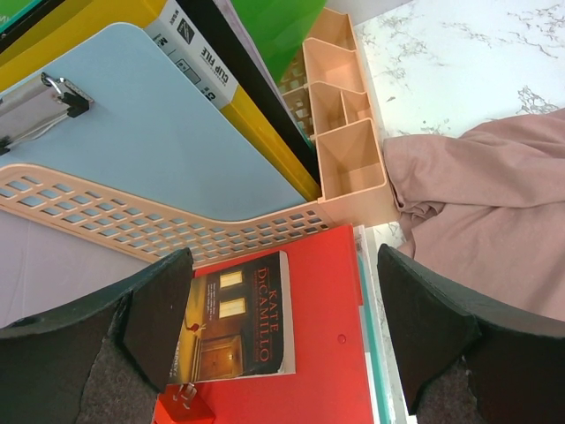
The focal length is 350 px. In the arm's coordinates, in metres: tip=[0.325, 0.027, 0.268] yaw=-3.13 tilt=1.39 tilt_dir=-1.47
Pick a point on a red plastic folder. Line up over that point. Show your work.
Red plastic folder: at (327, 390)
Where the gripper would land: (396, 337)
Error right in the picture ≈ -0.064 m
Error up in the picture ≈ -0.047 m
Picture right, in the arm's axes = (cos(yaw), sin(yaw)) = (cos(-3.13), sin(-3.13)) = (-1.000, -0.012)
Picture up, in the arm's axes = (-sin(yaw), cos(yaw)) = (0.012, -1.000)
Move = error right * picture right + error up * picture up = -0.064 * (-1.000, -0.012) + (-0.047) * (0.012, -1.000) = (0.063, 0.048) m
New position = tip + move = (0.325, 0.027) + (0.063, 0.048) = (0.388, 0.075) m
Distance to move = sqrt(0.063^2 + 0.048^2) = 0.079 m
Already lined up (within 0.02 m)? 0.079 >= 0.02, so no
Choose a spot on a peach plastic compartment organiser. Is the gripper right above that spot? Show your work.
Peach plastic compartment organiser: at (324, 84)
Where the gripper would land: (396, 337)
Error right in the picture ≈ -0.026 m
Error up in the picture ≈ 0.281 m
Picture right, in the arm's axes = (cos(yaw), sin(yaw)) = (cos(-3.13), sin(-3.13)) = (-1.000, -0.012)
Picture up, in the arm's axes = (-sin(yaw), cos(yaw)) = (0.012, -1.000)
Move = error right * picture right + error up * picture up = -0.026 * (-1.000, -0.012) + 0.281 * (0.012, -1.000) = (0.029, -0.281) m
New position = tip + move = (0.325, 0.027) + (0.029, -0.281) = (0.354, -0.254) m
Distance to move = sqrt(0.029^2 + (-0.281)^2) = 0.282 m
Lined up (within 0.02 m)? 0.282 >= 0.02, so no
